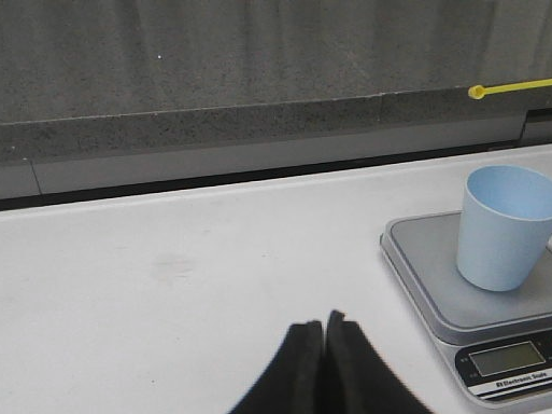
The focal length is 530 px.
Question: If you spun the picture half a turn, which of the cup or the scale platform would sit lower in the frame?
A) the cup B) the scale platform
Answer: A

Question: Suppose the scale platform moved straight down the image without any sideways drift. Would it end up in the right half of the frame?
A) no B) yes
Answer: B

